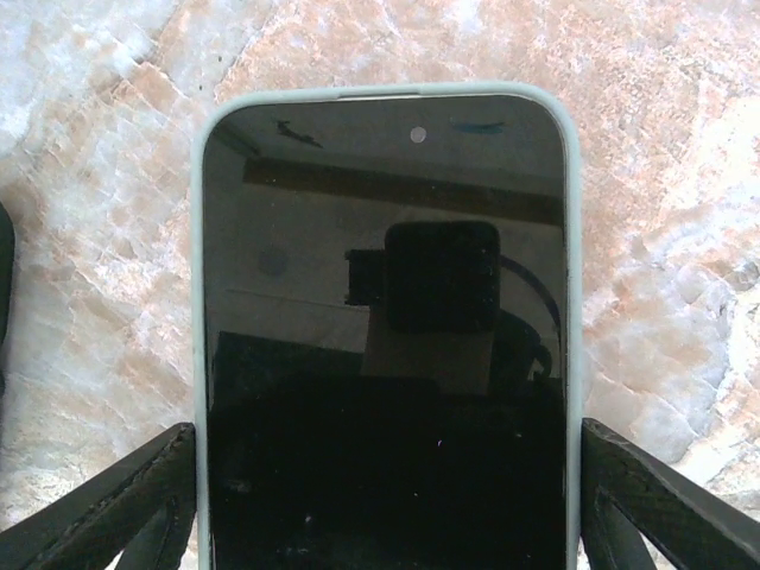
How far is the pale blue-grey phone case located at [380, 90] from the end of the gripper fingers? ~2.8 inches
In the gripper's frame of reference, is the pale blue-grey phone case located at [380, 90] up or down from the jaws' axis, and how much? up 2.6 inches
